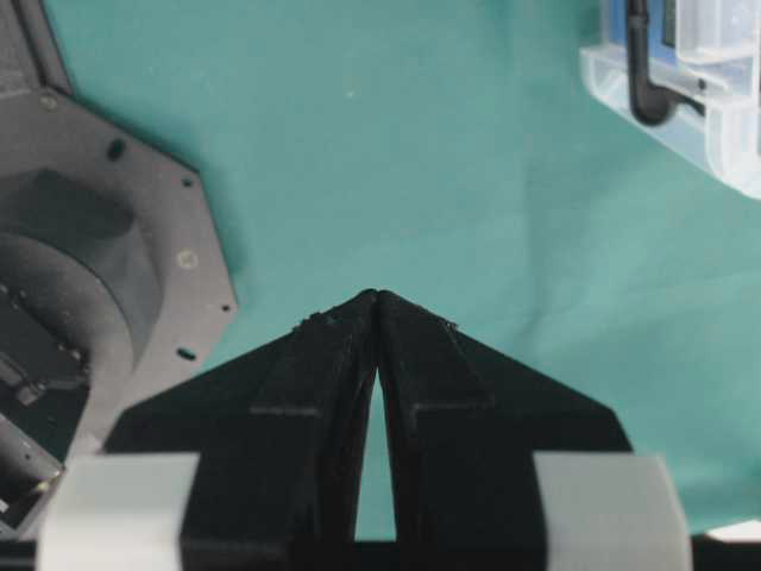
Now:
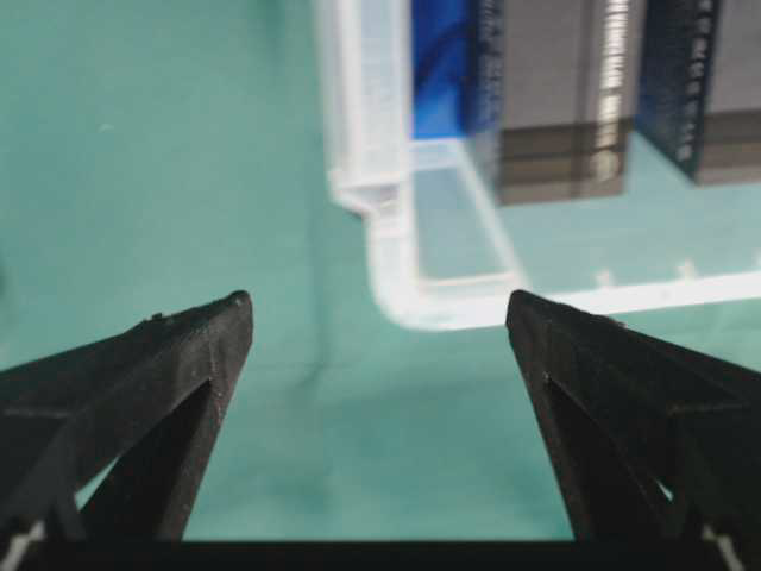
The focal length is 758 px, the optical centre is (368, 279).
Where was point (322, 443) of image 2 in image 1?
hidden
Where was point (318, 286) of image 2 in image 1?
[539, 232]
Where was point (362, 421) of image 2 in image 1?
[576, 367]
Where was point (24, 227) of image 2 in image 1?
[272, 203]
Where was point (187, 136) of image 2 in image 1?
[425, 96]
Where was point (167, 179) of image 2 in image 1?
[405, 140]
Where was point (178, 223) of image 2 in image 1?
[414, 182]
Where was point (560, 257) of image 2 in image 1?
out of view
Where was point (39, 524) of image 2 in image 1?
on the gripper
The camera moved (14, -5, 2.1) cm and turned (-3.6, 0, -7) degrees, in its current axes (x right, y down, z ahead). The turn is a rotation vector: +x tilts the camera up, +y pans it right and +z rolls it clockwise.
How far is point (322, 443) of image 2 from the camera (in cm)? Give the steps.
Same point in image 1: hidden, so can't triangulate
Depth ≈ 50.6 cm
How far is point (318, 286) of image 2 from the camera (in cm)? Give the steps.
Same point in image 1: (539, 232)
Lens distortion: small
With the camera's turn undone = (539, 232) rotated by (3.6, 0, 7) degrees = (547, 205)
Parallax in x = 547 - 318 = 229 px
Pixels from centre = 547 - 368 = 179 px
Depth = (focal length · move right - pixels from centre · move ahead) / parallax = (758 · 14 - 179 · 2.1) / 229 = (10612 - 375.9) / 229 = 10236.1 / 229 = 44.7 cm
